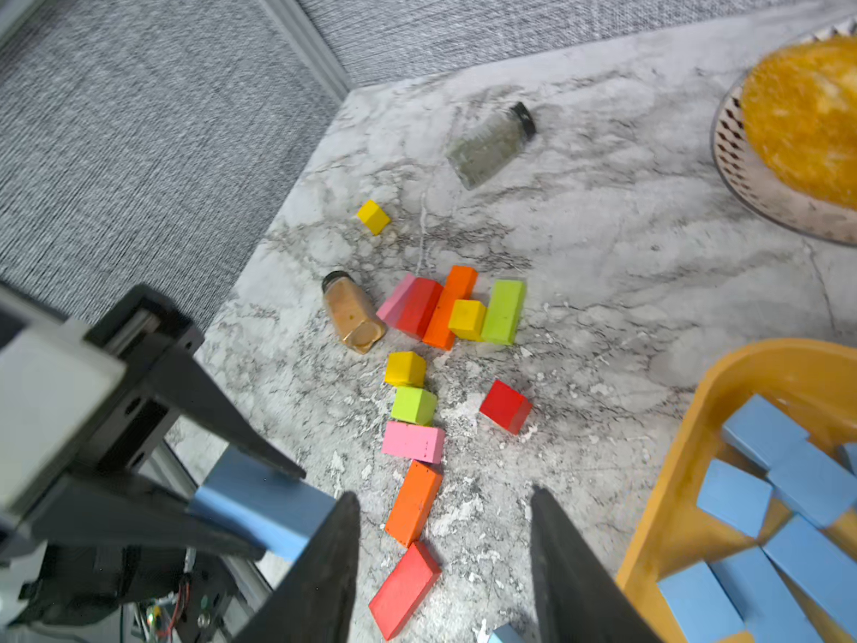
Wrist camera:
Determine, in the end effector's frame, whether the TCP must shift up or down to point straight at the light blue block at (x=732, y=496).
It's down in the gripper's frame.
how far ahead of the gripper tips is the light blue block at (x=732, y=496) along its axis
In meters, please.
0.084 m ahead.
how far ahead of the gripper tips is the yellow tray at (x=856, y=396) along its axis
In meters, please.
0.108 m ahead.
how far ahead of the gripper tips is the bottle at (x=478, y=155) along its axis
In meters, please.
0.422 m ahead.
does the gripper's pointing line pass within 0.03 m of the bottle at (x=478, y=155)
Nope
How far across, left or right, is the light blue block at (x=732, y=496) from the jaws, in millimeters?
Best guess: 167 mm right.
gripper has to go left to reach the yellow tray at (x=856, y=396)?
Nope
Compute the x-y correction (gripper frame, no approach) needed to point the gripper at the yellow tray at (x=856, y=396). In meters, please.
Move the gripper 0.238 m right and 0.051 m down.
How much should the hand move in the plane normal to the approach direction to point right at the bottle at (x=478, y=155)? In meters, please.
The alignment correction needed for the bottle at (x=478, y=155) in gripper coordinates is 0.036 m right and 0.041 m up.
